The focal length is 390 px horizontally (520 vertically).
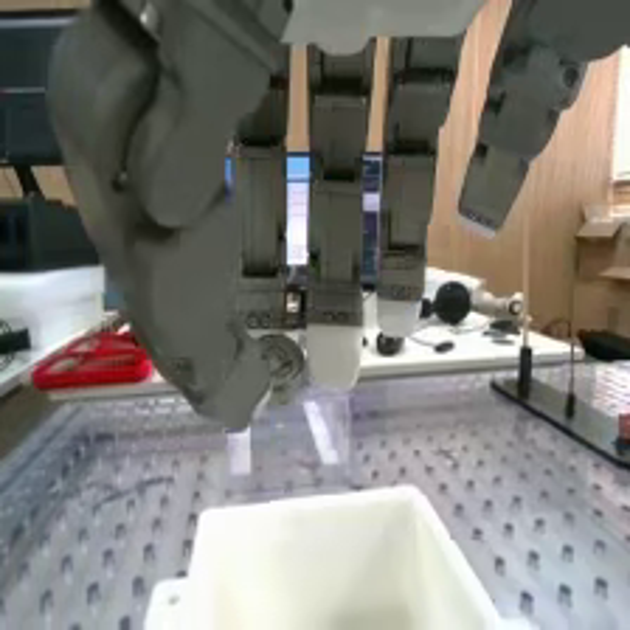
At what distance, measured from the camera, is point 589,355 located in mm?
2557

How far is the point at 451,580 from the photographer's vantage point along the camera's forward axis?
0.154 m

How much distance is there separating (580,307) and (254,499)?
12.045 feet

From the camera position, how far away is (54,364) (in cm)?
75.7

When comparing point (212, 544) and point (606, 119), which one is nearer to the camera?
point (212, 544)

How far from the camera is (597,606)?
0.215 m

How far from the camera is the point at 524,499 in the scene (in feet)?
0.987

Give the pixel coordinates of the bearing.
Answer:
[285, 364]

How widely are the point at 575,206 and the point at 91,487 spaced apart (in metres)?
3.790

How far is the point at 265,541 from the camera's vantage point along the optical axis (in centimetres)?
18.2

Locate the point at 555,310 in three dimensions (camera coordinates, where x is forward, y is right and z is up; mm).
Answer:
(3263, 2016, 19)

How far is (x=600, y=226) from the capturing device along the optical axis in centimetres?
308.6

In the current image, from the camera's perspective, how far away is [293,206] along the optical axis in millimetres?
1157

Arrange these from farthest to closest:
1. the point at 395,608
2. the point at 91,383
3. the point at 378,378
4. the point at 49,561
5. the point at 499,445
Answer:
the point at 378,378 > the point at 91,383 > the point at 499,445 > the point at 49,561 > the point at 395,608

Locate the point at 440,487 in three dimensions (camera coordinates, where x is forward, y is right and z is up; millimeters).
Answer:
(315, 99, -108)

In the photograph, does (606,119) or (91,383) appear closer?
(91,383)

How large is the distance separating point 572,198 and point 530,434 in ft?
11.383

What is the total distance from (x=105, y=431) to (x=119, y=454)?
5.5 centimetres
